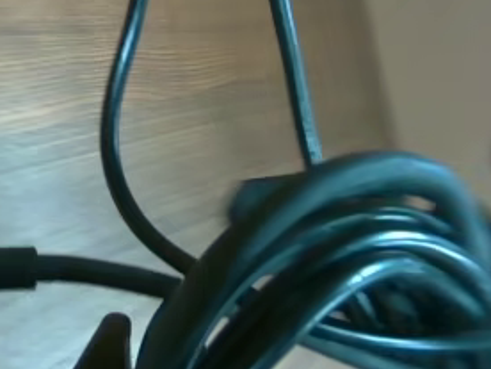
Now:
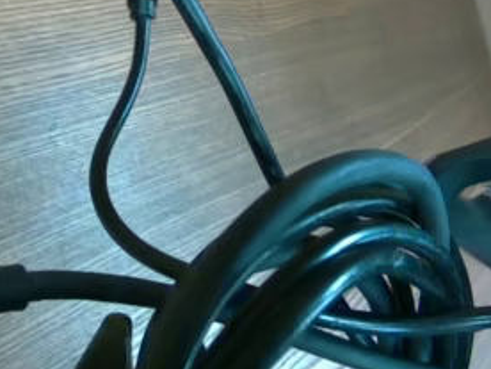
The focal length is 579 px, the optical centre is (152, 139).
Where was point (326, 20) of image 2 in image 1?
[244, 83]
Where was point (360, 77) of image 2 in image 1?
[273, 138]
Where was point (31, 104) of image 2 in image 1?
out of view
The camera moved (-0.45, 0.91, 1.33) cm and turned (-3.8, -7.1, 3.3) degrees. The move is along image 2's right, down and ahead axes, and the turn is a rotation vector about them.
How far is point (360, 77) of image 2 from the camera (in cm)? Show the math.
Match in image 1: (273, 138)
Lens distortion: small
Without the rotation = (273, 138) rotated by (3.8, 7.1, -3.3) degrees = (349, 89)
Parallax in y = 89 − 77 = 12 px
Pixels from centre = 89 − 139 = -50 px
Depth = (focal length × move down − pixels from centre × move ahead) ÷ parallax = (579 × 0.91 − (-50) × 1.33) ÷ 12 = (526.89 − (-66.5)) ÷ 12 = 593.39 ÷ 12 = 49.4 cm
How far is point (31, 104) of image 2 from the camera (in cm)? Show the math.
Match in image 1: out of view, so can't triangulate
Depth ≈ 26.8 cm
